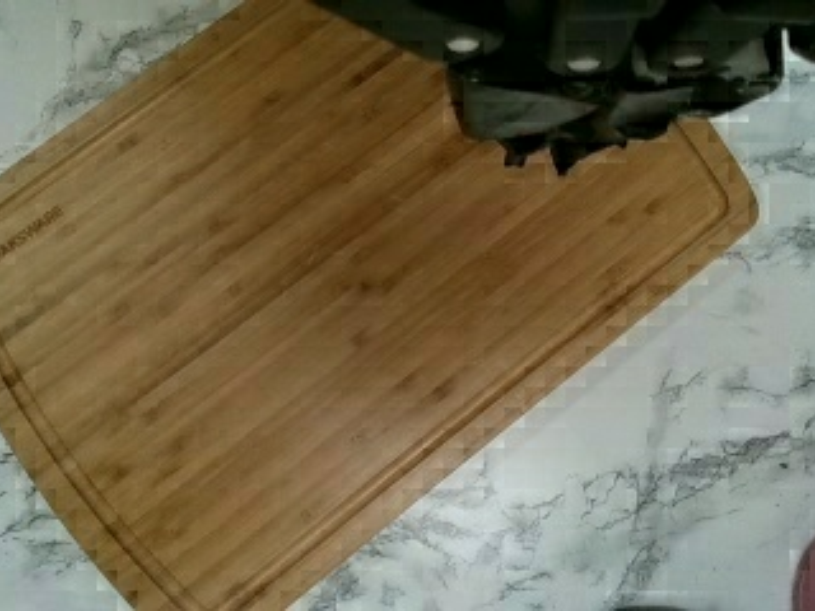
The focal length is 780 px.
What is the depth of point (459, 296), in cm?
43.9
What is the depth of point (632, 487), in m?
0.435
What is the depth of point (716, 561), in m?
0.429
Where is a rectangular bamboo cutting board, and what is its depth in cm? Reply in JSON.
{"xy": [296, 316], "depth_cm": 44.0}
